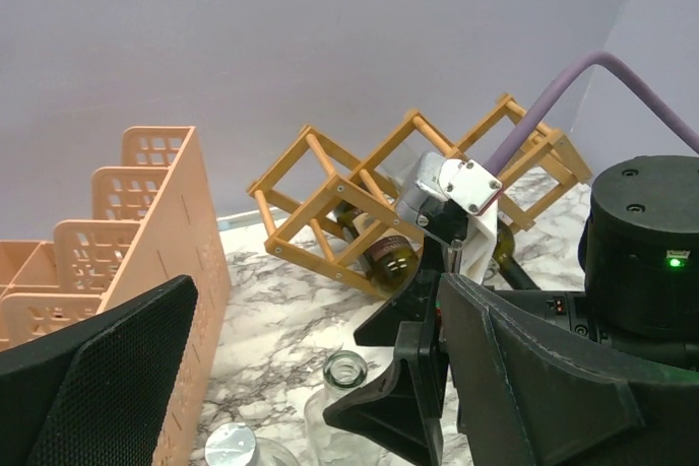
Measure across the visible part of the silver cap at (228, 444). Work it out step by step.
Real span ≈ 3.1 cm
Edges: (206, 444), (256, 444)
Apparent span = 256 − 206 = 50 px
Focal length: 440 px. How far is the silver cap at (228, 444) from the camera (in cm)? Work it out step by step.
Depth = focal length × real span ÷ apparent span = 440 × 3.1 ÷ 50 = 27.3 cm
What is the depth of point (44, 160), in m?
0.631
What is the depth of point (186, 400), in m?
0.479
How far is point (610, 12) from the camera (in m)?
0.778
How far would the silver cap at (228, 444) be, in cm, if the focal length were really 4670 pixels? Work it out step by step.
Depth = focal length × real span ÷ apparent span = 4670 × 3.1 ÷ 50 = 289.5 cm
